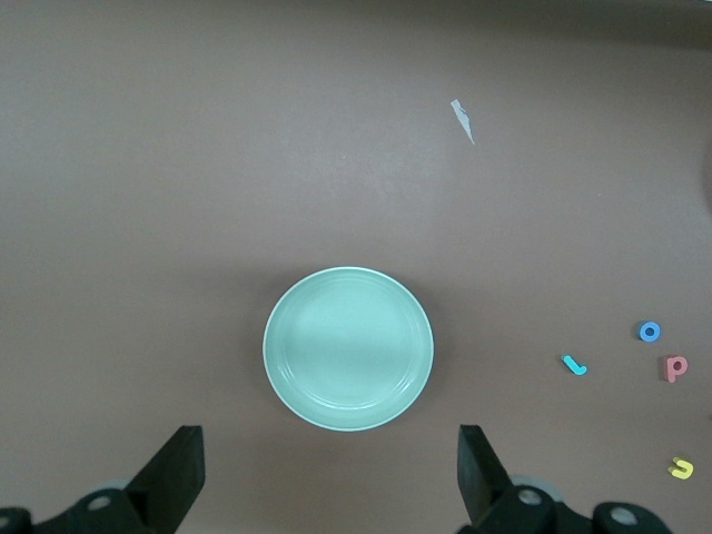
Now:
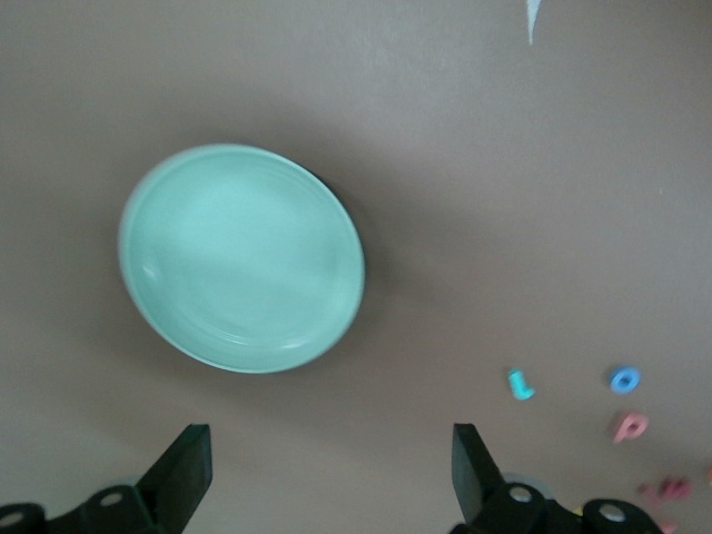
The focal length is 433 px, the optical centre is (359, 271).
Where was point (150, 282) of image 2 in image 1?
[287, 384]
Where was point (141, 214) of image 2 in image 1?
[271, 337]
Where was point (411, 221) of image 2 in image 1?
[446, 277]
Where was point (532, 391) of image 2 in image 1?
[585, 364]
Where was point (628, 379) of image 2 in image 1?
[651, 330]
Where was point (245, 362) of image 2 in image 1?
[369, 420]
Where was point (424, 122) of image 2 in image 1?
[429, 212]
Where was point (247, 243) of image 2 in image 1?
[343, 332]
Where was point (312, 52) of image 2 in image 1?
[346, 199]
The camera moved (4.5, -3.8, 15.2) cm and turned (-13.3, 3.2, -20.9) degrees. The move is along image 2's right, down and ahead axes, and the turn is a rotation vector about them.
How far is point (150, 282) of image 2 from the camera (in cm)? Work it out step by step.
In image 1: (287, 384)
Lens distortion: small
With the camera's turn undone = (287, 384) rotated by (13.3, -3.2, 20.9) degrees = (247, 247)
Disparity in x = 247 − 150 = 97 px
Pixels from centre = 247 − 359 = -112 px
Depth = (focal length × move right − pixels from centre × move ahead) / disparity = (433 × 4.5 − (-112) × 15.2) / 97 = (1948.5 − (-1702.4)) / 97 = 3650.9 / 97 = 37.6 cm
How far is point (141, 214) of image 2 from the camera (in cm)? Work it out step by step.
In image 1: (271, 337)
Lens distortion: small
With the camera's turn undone = (271, 337) rotated by (13.3, -3.2, 20.9) degrees = (246, 198)
Disparity in x = 246 − 141 = 105 px
Pixels from centre = 246 − 359 = -113 px
Depth = (focal length × move right − pixels from centre × move ahead) / disparity = (433 × 4.5 − (-113) × 15.2) / 105 = (1948.5 − (-1717.6)) / 105 = 3666.1 / 105 = 34.9 cm
